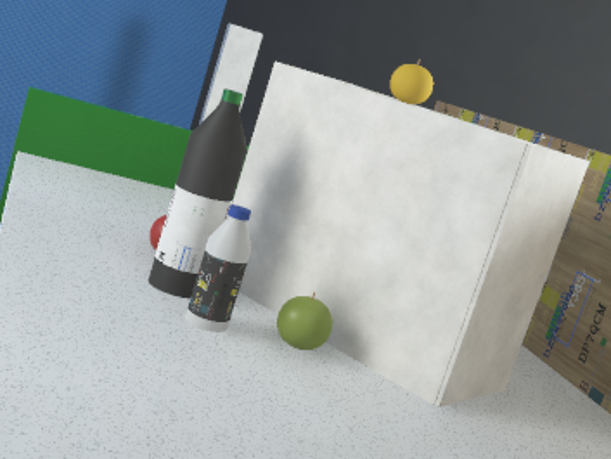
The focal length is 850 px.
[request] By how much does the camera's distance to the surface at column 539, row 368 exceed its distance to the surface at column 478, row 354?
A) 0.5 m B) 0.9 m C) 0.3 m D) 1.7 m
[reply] C) 0.3 m
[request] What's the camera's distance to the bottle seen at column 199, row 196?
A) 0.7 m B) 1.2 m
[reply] B) 1.2 m
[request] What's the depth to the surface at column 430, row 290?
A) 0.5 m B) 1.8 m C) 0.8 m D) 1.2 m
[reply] D) 1.2 m
